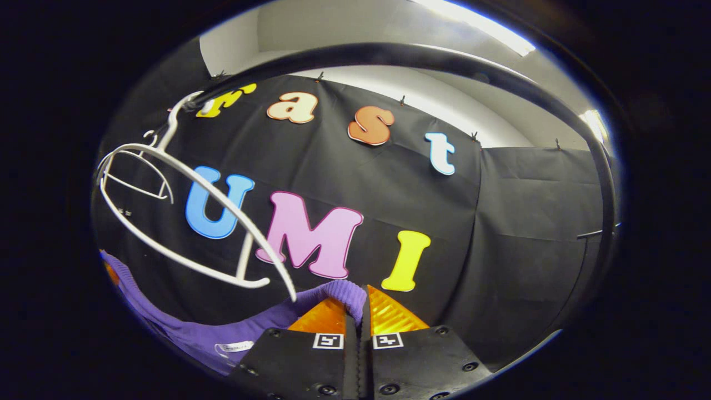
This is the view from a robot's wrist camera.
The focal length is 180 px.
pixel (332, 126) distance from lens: 66.7 cm.
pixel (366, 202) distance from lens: 62.2 cm.
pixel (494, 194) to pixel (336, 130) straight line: 91.0 cm.
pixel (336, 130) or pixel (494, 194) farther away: Pixel (494, 194).
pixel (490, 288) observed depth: 60.5 cm.
